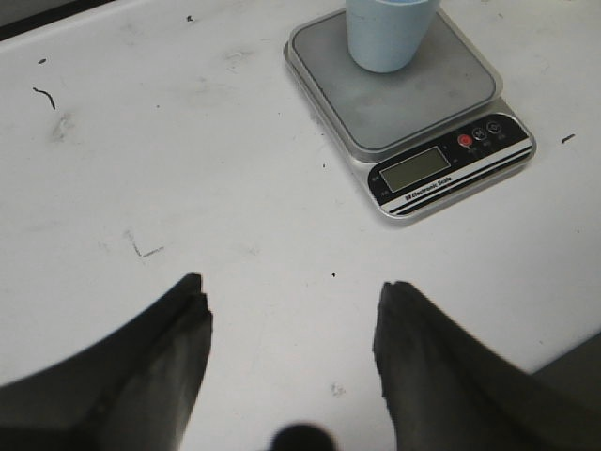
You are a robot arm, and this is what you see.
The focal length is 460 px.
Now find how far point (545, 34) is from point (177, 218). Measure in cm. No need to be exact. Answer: 39
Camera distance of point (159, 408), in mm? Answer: 86
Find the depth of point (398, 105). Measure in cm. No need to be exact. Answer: 38
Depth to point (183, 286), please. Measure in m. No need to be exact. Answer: 0.11
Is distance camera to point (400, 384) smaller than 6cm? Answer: no
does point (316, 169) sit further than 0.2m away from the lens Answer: yes
